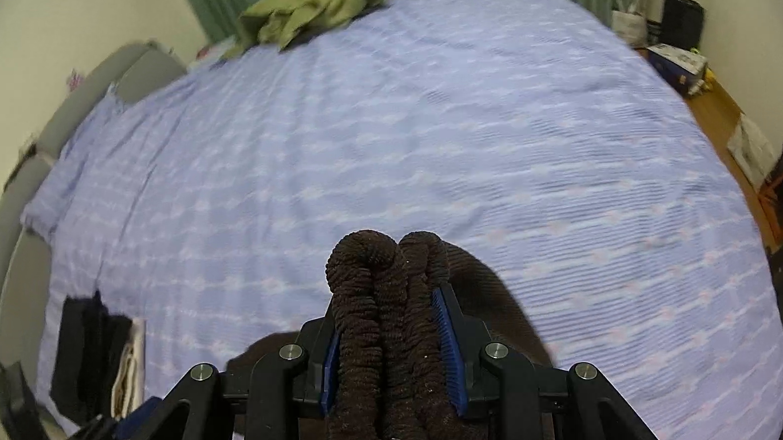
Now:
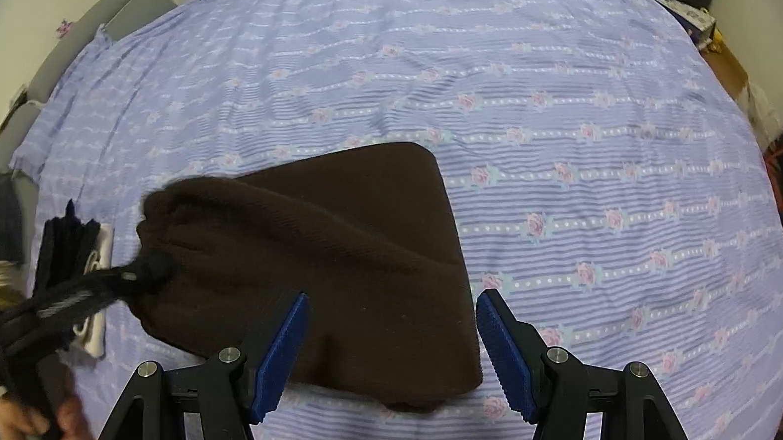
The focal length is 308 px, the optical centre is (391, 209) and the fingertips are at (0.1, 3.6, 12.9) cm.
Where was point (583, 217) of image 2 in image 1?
[591, 337]
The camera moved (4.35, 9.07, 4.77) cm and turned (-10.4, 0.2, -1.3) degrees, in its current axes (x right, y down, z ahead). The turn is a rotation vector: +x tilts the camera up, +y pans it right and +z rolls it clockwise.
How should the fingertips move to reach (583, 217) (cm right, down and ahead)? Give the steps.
Match in image 1: (591, 337)
Lens distortion: too large to triangulate
Depth: about 24.4 cm
Right of the camera: about 17.8 cm
Down from the camera: about 0.7 cm
Offset = (right, down, depth) - fingertips = (17.8, 0.7, 24.4) - (0.1, 3.6, 12.9) = (17.7, -2.9, 11.5) cm
Between the fingers? no
